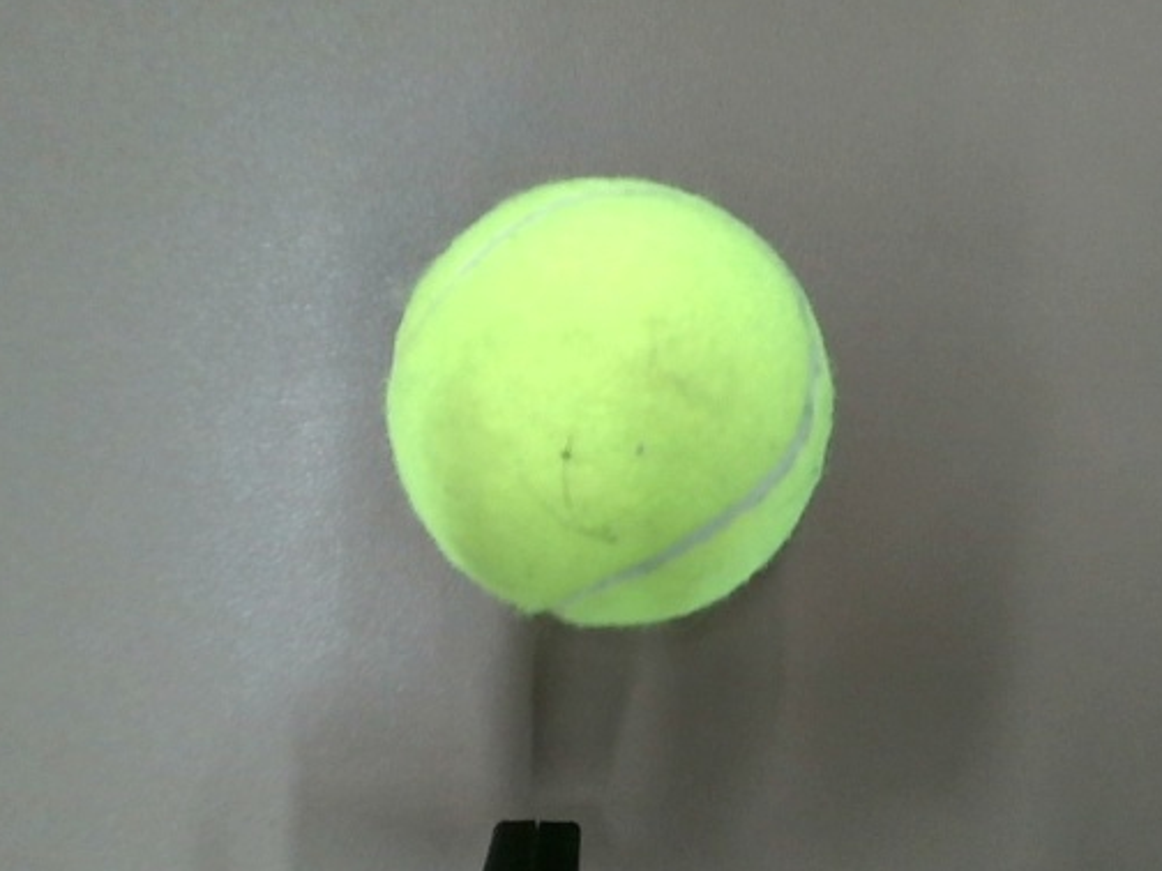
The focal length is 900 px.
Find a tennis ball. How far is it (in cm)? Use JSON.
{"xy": [612, 392], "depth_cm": 11.3}
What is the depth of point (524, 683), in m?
0.17
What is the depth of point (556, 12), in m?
0.16
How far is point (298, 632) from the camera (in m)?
0.17
